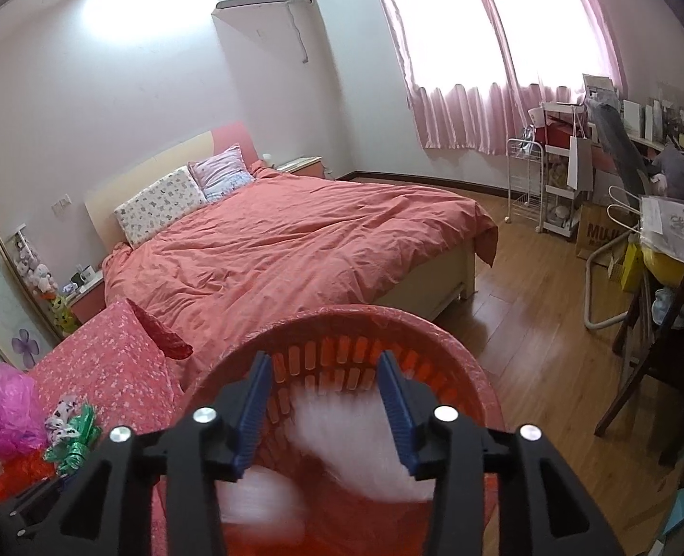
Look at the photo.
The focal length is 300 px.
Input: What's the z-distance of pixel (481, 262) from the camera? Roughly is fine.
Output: 58 in
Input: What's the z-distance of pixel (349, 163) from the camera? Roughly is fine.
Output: 126 in
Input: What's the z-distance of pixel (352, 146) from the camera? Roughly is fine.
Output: 120 in
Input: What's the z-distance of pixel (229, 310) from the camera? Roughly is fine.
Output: 31 in
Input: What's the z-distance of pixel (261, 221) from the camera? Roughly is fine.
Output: 55 in
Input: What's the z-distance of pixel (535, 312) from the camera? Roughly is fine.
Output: 44 in
